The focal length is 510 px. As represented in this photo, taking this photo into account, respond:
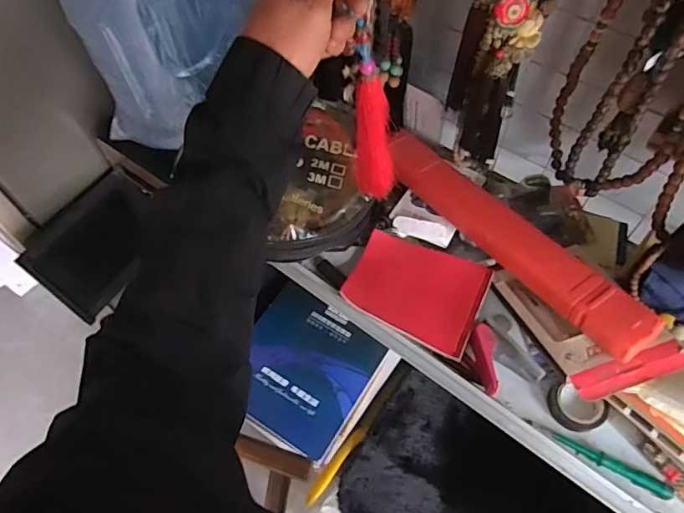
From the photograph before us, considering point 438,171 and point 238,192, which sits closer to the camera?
point 238,192

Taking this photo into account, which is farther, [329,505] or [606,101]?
[329,505]

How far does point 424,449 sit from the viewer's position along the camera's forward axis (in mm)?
1138

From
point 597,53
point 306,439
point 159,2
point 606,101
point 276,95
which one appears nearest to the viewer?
point 276,95

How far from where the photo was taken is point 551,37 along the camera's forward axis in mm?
626

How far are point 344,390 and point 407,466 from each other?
212 millimetres

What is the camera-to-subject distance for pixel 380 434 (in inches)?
46.13

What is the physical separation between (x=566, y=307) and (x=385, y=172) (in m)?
0.252

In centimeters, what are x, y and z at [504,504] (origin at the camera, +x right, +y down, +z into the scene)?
(33.7, 51.6, 107.0)

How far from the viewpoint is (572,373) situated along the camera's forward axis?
54.2 centimetres

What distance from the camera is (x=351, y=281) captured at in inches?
26.00

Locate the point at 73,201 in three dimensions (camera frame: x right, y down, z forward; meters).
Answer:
(-0.578, -0.118, 1.095)

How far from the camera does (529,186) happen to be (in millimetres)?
715

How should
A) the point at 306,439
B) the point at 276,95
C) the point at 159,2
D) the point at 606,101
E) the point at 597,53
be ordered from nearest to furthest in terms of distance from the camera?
the point at 276,95
the point at 606,101
the point at 597,53
the point at 159,2
the point at 306,439

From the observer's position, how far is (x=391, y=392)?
1.231 m

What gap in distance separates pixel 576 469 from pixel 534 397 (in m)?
0.086

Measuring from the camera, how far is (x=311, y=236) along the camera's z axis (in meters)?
0.634

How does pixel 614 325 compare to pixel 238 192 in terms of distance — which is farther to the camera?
pixel 614 325

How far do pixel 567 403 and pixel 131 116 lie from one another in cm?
81.4

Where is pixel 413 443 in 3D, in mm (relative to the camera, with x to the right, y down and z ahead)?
(161, 418, 1147)

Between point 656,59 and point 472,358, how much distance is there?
1.185 ft

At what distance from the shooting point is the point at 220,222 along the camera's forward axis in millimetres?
375

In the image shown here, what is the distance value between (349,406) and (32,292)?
4.421ft
